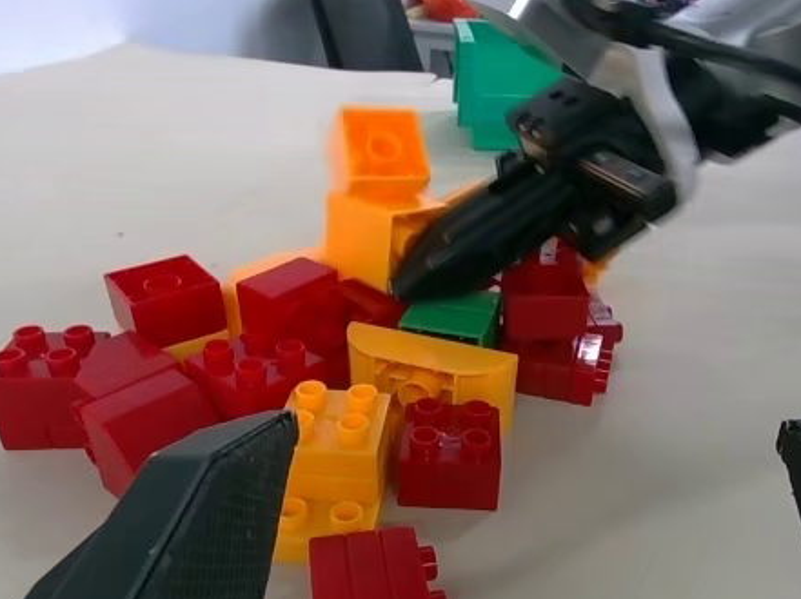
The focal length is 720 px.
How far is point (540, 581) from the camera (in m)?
0.18
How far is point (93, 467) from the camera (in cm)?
20.5
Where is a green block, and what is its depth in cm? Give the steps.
Pixel: (454, 316)
Edge pixels: (418, 303), (498, 320)
Apparent size = sqrt((498 - 418)**2 + (320 - 303)**2) = 82 px
True size ~ 2.8 cm
Distance = focal length * true size / apparent size = 720 * 2.8 / 82 = 24.6 cm
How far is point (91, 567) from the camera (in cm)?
6.2
